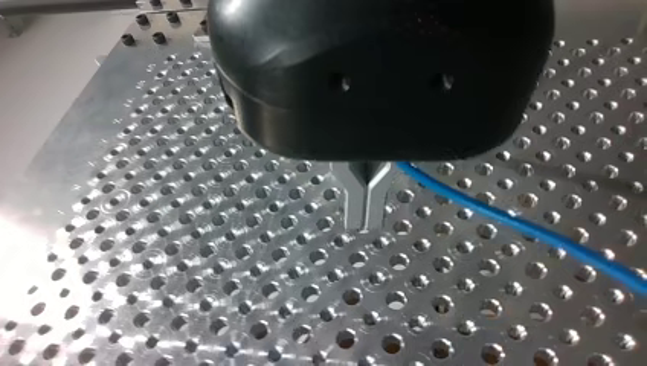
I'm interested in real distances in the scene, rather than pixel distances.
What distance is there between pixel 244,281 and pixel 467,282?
approx 107 millimeters

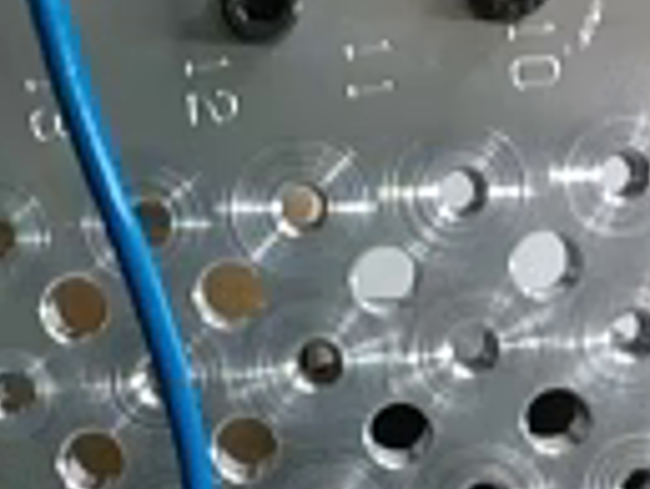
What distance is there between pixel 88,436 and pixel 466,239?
approx 55 millimeters

